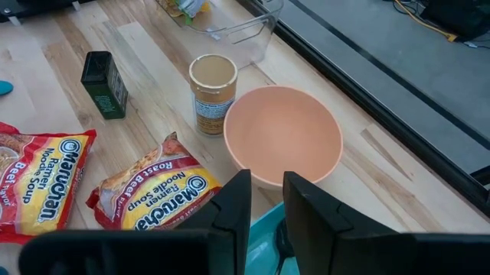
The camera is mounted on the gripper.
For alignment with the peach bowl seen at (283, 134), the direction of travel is right.
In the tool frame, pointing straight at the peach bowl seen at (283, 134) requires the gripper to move down.
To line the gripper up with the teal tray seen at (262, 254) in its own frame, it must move 17.6 cm down.
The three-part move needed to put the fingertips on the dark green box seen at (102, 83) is 19.1 cm to the left, 1.1 cm up and 22.0 cm forward.
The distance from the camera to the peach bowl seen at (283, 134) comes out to 37.2 cm.
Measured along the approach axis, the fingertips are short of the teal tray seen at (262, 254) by 13.0 cm.
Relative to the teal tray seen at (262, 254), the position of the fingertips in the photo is higher.
